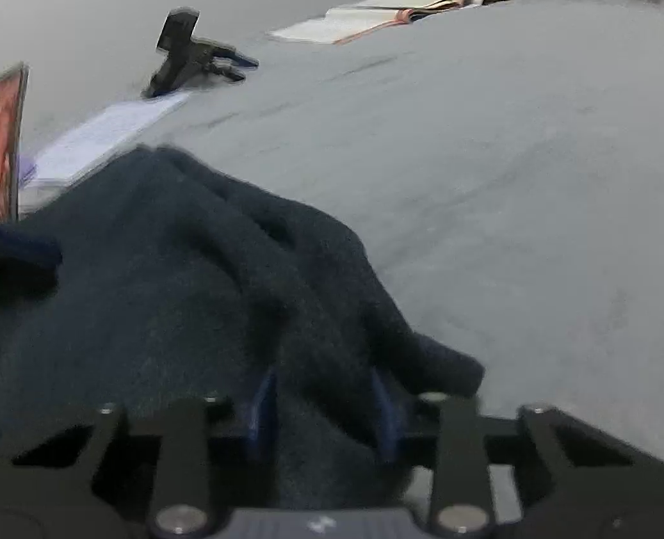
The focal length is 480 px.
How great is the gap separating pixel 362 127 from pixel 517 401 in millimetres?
361

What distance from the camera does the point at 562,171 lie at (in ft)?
1.16

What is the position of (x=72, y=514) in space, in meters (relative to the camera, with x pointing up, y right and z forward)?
(-0.034, -0.036, 0.052)

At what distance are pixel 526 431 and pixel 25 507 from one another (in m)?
0.09

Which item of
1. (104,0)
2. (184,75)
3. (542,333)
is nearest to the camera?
(542,333)

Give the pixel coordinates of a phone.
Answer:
[2,144]

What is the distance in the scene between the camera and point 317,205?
1.238 feet

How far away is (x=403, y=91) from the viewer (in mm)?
562

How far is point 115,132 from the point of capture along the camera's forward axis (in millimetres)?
695

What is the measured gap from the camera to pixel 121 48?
1435 mm

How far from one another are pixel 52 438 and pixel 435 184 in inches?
13.36

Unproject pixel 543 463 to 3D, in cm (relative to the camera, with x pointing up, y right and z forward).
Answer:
(-3.3, 3.6, 7.0)

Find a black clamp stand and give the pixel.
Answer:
(188,55)

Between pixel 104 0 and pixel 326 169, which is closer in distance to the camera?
pixel 326 169

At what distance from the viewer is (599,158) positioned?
0.36 m

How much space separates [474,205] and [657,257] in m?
0.14

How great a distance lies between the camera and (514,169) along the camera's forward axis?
36.8 centimetres

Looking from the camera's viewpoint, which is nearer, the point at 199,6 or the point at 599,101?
the point at 599,101

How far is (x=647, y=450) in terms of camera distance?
16.7cm
